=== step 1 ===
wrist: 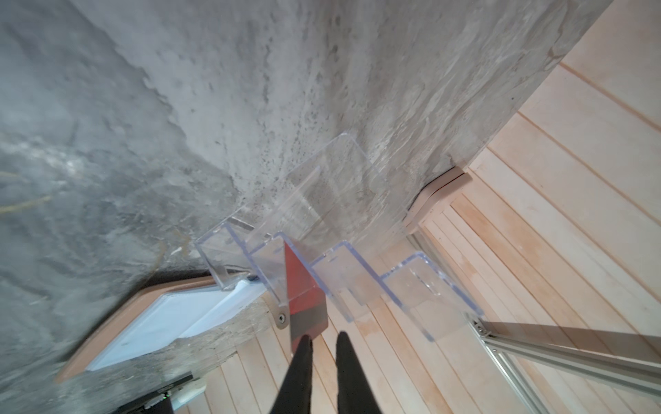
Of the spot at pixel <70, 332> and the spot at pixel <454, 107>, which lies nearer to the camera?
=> spot at pixel <70, 332>
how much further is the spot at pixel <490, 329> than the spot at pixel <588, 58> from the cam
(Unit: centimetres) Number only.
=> 47.7
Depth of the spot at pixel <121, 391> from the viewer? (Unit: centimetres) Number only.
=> 31.2
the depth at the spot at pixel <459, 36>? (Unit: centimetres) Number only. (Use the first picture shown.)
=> 11.0
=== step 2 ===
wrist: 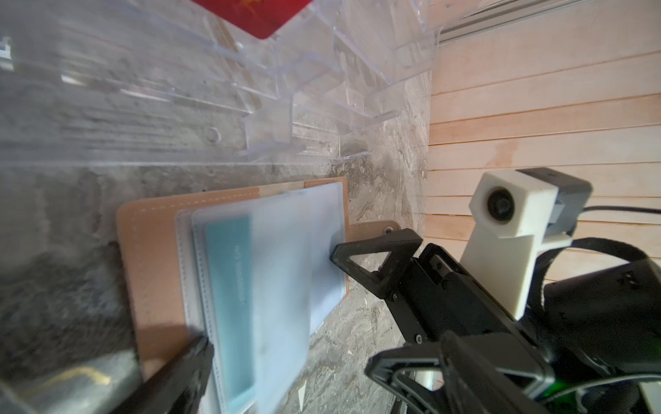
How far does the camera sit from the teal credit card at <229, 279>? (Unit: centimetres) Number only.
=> 10.6
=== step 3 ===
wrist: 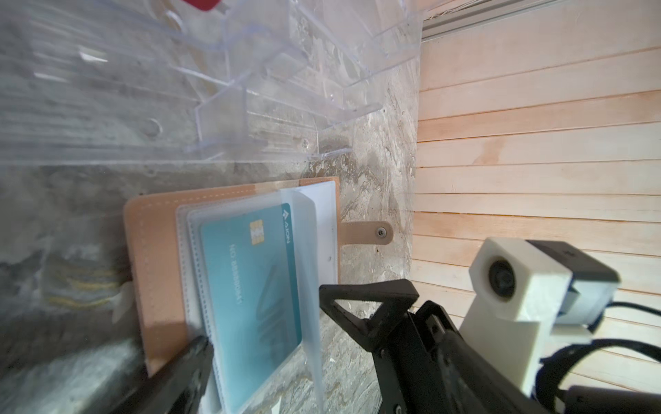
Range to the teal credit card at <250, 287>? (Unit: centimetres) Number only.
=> 11.2
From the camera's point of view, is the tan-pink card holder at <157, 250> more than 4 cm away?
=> yes
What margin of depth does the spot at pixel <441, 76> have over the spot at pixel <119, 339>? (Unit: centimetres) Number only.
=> 51.7
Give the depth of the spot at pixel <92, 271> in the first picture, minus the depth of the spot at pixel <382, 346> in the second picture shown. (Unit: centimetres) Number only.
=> -23.5
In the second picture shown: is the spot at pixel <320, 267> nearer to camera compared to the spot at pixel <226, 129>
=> no
